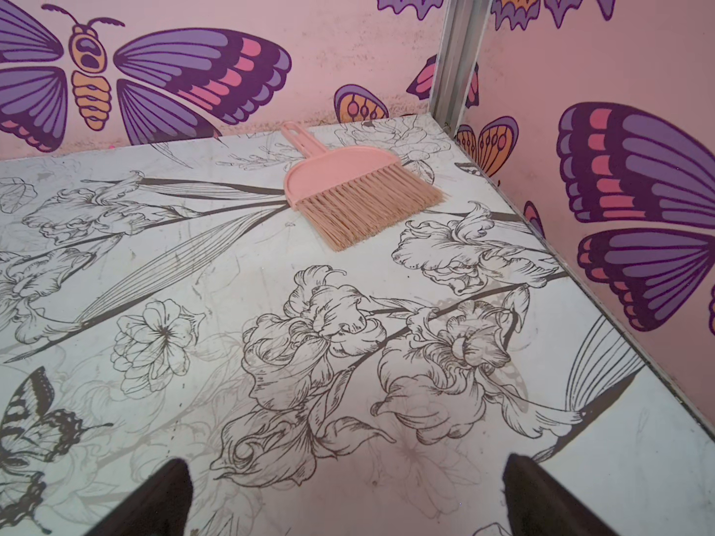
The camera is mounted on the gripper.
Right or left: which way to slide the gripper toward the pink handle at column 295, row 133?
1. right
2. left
2
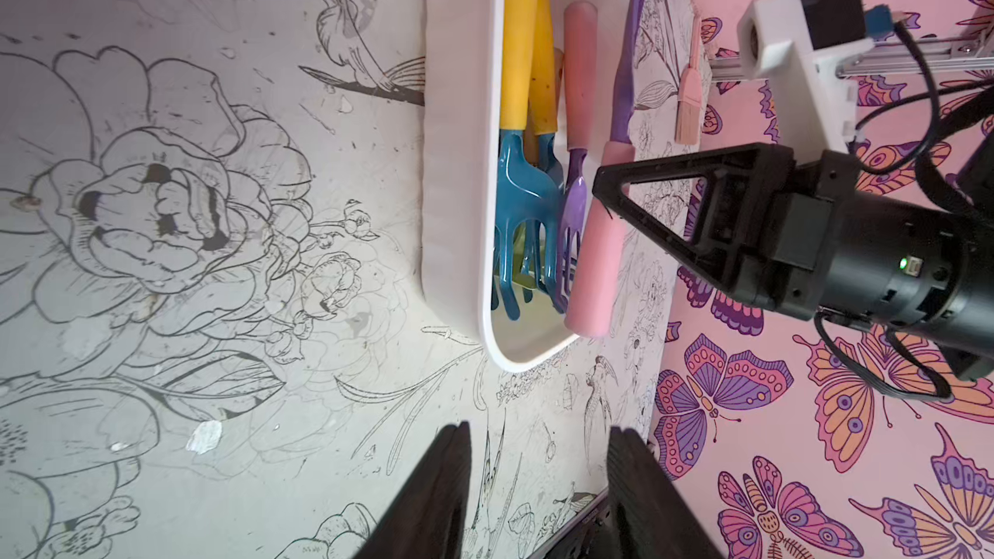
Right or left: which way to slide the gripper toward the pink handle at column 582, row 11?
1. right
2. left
1
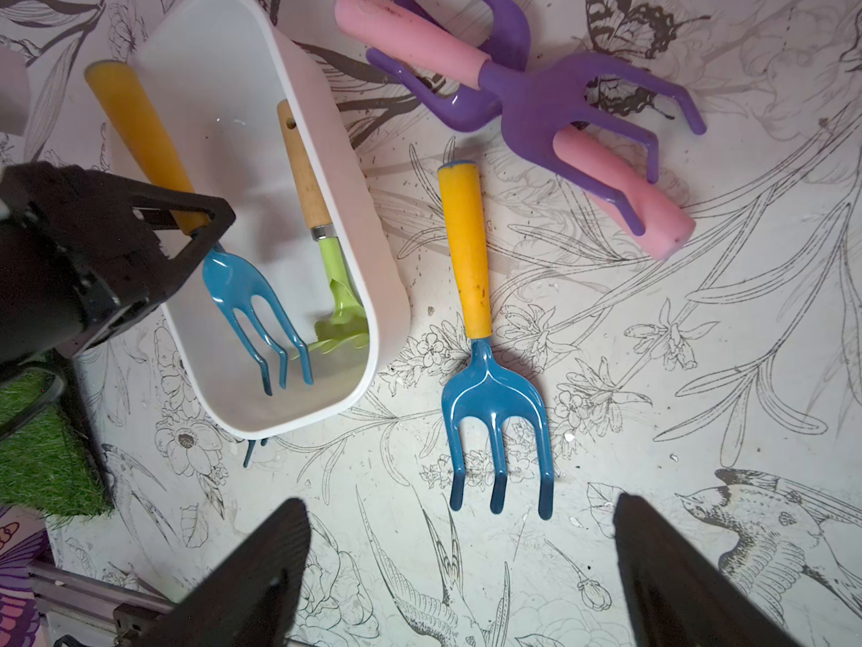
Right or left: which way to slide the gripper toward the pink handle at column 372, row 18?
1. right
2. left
2
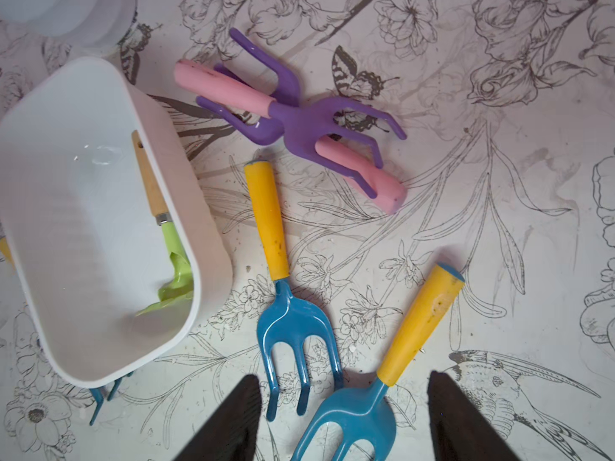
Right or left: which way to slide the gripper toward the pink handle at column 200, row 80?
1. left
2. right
1
